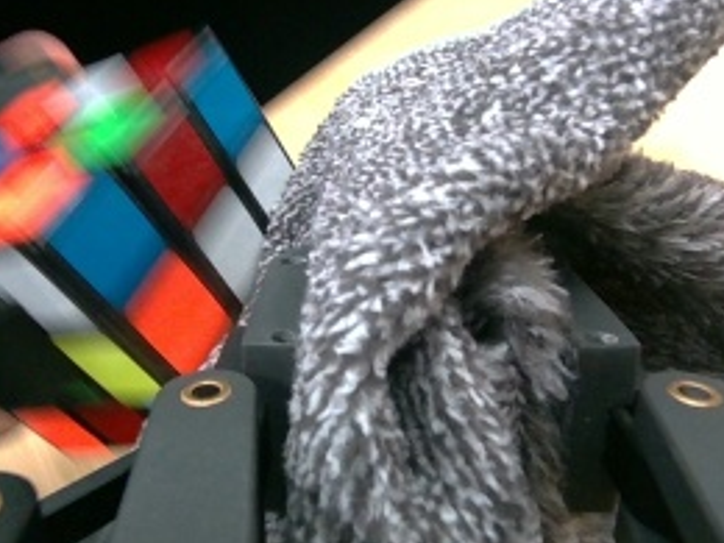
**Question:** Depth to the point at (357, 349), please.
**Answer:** 6.6 centimetres

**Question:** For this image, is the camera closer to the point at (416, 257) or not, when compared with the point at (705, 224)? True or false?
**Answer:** true

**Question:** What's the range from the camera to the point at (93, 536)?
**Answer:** 6.5 centimetres

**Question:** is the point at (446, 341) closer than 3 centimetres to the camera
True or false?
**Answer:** false

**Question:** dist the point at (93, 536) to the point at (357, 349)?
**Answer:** 3.5 centimetres

